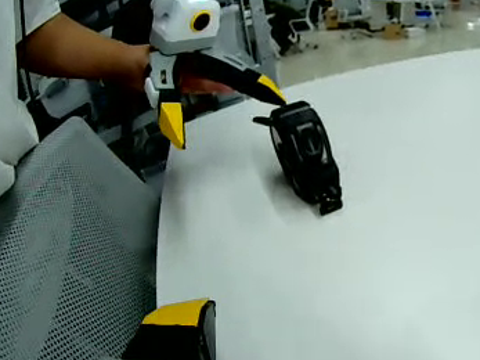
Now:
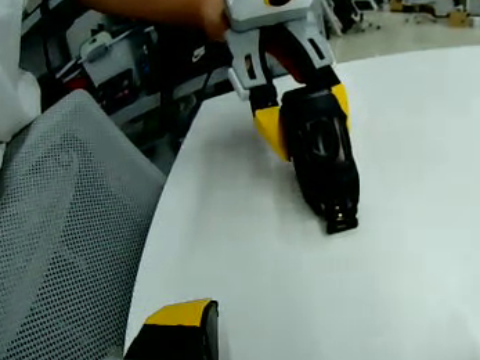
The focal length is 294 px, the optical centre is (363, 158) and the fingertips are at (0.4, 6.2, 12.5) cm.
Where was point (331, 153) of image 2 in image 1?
[319, 151]
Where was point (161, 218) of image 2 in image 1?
[164, 231]
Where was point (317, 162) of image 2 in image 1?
[307, 160]
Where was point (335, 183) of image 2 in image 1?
[319, 178]
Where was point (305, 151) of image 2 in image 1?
[297, 152]
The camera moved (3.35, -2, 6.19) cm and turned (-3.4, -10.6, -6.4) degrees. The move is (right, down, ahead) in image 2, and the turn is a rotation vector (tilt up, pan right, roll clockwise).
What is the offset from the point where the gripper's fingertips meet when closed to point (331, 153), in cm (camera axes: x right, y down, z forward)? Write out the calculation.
Same point in image 1: (319, 151)
Lens distortion: small
With the camera's turn undone = (319, 151) rotated by (3.4, 10.6, 6.4) degrees = (376, 132)
Parallax in x = 376 - 331 = 45 px
Pixels from centre = 376 - 363 = 13 px
Depth = (focal length × move right - pixels from centre × move ahead) / parallax = (294 × 3.35 - 13 × 6.19) / 45 = (984.9 - 80.47) / 45 = 904.43 / 45 = 20.1 cm
Right of the camera = (x - centre x) × depth / focal length = (331 - 363) × 20.1 / 294 = -2.2 cm
Down from the camera = (y - centre y) × depth / focal length = (153 - 158) × 20.1 / 294 = -0.3 cm
Offset = (right, down, depth) - fingertips = (-2.2, -0.3, 20.1) - (0.4, 6.2, 12.5) = (-2.6, -6.5, 7.6) cm
Is that point where the fingertips would close? no
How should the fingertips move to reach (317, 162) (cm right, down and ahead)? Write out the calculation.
Same point in image 1: (307, 160)
Lens distortion: small
With the camera's turn undone = (307, 160) rotated by (3.4, 10.6, 6.4) degrees = (363, 139)
Parallax in x = 363 - 317 = 46 px
Pixels from centre = 363 - 363 = 0 px
Depth = (focal length × move right - pixels from centre × move ahead) / parallax = (294 × 3.35 - 0 × 6.19) / 46 = (984.9 - 0) / 46 = 984.9 / 46 = 21.4 cm
Right of the camera = (x - centre x) × depth / focal length = (317 - 363) × 21.4 / 294 = -3.3 cm
Down from the camera = (y - centre y) × depth / focal length = (162 - 158) × 21.4 / 294 = 0.3 cm
Offset = (right, down, depth) - fingertips = (-3.3, 0.3, 21.4) - (0.4, 6.2, 12.5) = (-3.7, -5.9, 8.9) cm
Is that point where the fingertips would close? no
